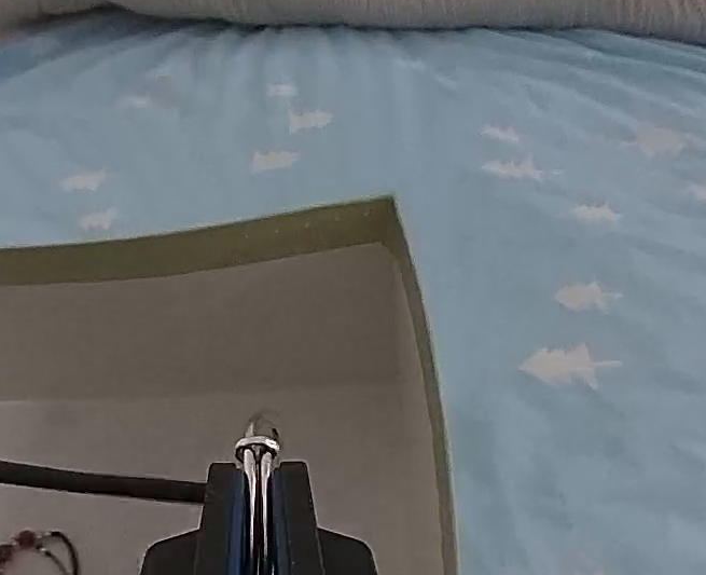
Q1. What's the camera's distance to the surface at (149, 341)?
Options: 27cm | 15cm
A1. 27cm

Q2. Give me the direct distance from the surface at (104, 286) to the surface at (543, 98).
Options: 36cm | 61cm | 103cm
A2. 36cm

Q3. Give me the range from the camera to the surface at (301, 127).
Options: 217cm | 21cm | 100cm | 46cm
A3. 46cm

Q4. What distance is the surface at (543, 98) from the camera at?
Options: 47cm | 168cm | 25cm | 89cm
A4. 47cm

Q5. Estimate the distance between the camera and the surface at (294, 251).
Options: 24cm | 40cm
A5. 24cm

